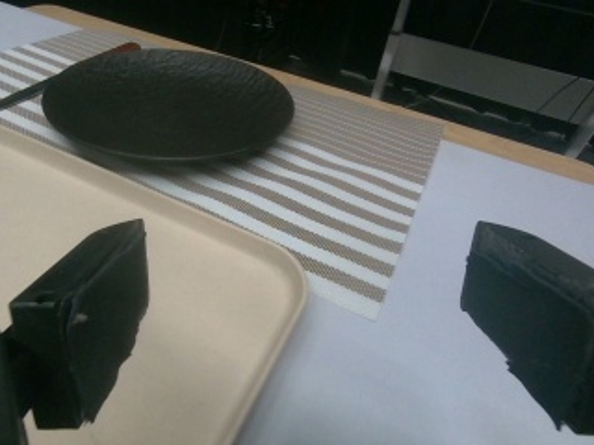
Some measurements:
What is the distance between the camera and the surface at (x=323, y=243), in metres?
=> around 0.263 m
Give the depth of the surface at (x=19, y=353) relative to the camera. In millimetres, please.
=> around 61 mm
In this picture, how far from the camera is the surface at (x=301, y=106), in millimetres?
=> around 411 mm
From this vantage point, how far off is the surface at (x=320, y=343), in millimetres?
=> around 207 mm
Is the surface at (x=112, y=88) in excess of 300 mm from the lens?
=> yep
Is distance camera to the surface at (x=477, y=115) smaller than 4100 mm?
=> yep
